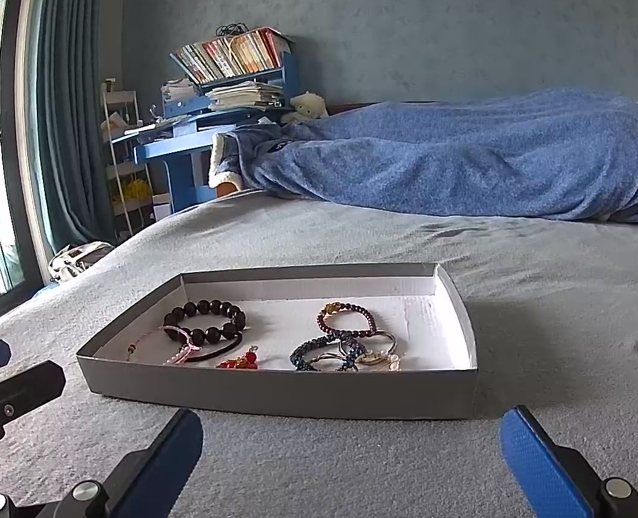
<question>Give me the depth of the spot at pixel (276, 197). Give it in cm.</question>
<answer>110.4 cm.</answer>
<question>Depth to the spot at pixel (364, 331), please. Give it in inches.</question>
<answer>11.9 in.</answer>
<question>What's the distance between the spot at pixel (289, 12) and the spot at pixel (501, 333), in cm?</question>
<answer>198.4 cm.</answer>
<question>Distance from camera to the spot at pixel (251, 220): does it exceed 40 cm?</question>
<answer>Yes.</answer>
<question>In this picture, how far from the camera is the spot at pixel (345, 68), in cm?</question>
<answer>168.4 cm.</answer>
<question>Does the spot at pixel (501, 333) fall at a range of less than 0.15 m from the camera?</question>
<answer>No.</answer>
